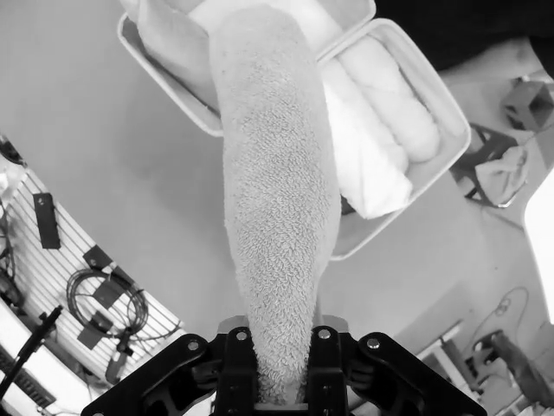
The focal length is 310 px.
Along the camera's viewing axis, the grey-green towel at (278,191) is 12 cm out.
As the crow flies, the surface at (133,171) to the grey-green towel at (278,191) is 46 cm.
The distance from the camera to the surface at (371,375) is 9 cm.
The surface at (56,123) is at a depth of 46 cm.
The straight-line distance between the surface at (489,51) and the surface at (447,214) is 33 cm.
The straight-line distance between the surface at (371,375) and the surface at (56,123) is 62 cm.
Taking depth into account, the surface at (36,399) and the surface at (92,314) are 55 cm apart.
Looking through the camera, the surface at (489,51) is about 39 cm away.
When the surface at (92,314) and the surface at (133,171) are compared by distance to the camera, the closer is the surface at (133,171).
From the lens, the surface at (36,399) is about 76 cm away.
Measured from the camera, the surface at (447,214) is 57 cm away.
